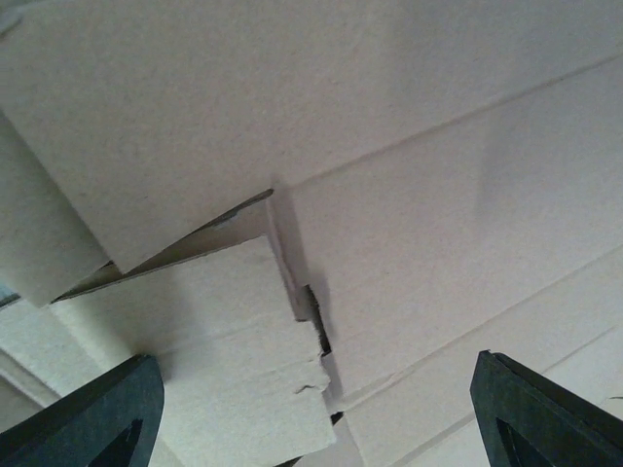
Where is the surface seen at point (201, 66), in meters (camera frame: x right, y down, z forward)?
(-0.022, -0.033, 0.073)

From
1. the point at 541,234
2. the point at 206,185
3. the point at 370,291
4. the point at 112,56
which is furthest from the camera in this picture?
the point at 541,234

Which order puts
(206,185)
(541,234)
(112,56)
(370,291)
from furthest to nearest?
(541,234)
(370,291)
(206,185)
(112,56)

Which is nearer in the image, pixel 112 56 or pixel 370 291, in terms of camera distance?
pixel 112 56

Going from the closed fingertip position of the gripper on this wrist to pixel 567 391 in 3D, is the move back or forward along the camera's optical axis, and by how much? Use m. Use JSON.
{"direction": "back", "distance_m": 0.026}

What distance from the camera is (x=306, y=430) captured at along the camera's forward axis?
12.4 centimetres

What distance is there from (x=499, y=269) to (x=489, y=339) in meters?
0.034

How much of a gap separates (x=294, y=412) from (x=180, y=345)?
0.045m

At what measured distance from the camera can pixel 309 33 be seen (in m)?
0.081

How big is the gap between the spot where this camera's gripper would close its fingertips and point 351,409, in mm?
52

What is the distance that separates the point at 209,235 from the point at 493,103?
0.087 meters

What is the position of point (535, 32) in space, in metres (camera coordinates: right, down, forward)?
(0.061, -0.056, 0.104)

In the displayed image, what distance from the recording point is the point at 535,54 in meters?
0.107

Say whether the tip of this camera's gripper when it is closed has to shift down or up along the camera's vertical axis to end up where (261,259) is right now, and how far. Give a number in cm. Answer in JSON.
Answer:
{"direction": "up", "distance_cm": 2.9}

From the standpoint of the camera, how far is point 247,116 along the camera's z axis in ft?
0.271

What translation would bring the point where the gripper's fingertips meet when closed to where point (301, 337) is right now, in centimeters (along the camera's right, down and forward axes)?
(-0.5, -0.7, 1.0)

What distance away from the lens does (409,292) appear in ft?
0.414

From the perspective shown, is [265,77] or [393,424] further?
[393,424]

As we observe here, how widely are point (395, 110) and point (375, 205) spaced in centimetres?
2.6

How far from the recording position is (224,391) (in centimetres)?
10.5

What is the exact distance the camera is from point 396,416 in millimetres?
150

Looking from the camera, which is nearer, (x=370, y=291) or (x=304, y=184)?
(x=304, y=184)

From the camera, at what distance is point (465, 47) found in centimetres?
9.7

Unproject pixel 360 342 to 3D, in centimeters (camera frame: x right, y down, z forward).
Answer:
(1.5, 3.5, 12.7)

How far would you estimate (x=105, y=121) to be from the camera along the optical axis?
2.71 inches

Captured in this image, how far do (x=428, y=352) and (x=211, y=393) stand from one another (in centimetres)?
8.1
